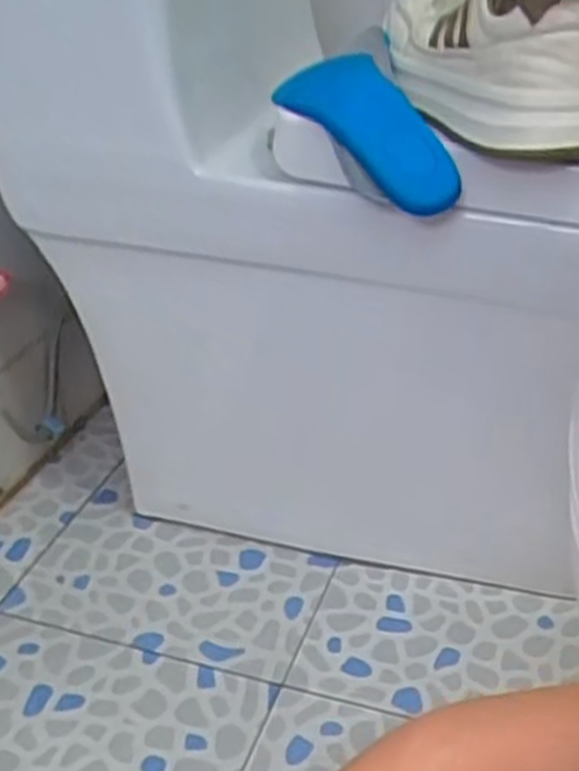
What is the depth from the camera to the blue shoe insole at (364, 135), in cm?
68.1
